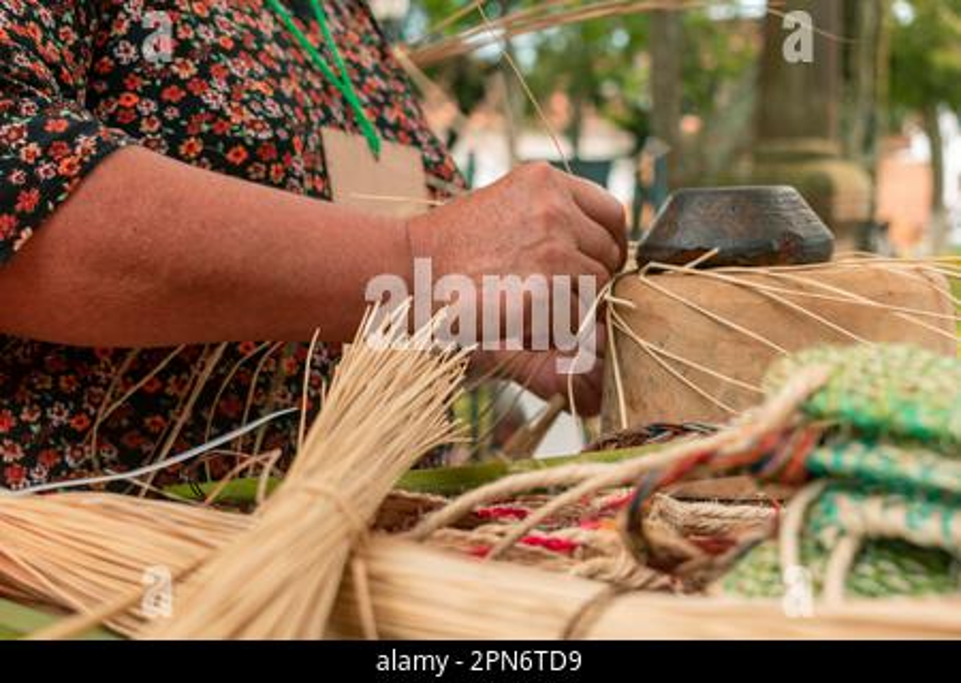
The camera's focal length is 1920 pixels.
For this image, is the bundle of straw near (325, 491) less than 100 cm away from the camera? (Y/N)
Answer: Y
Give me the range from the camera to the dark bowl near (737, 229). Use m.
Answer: 1.041
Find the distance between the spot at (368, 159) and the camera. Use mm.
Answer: 1286
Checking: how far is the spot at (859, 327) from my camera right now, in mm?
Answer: 1020
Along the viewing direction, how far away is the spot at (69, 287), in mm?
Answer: 976
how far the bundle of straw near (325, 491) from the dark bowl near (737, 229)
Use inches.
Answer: 14.4
